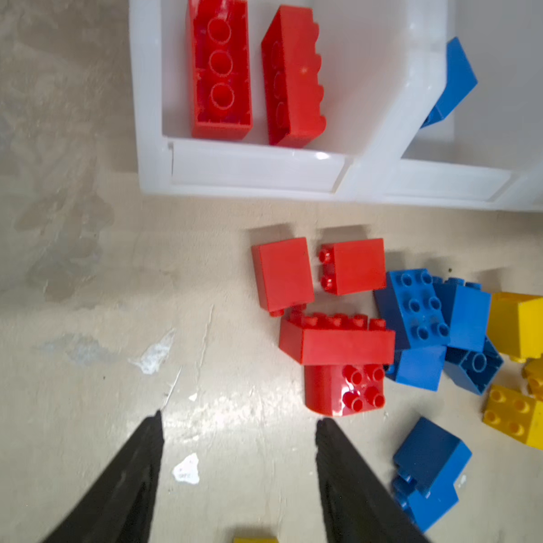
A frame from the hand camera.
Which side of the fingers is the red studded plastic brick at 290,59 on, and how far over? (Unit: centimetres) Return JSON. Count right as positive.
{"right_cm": 2.9}

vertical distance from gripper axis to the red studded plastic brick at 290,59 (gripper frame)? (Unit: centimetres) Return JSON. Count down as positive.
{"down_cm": -10.6}

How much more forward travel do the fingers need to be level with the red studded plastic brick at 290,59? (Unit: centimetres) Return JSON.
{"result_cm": 13.0}

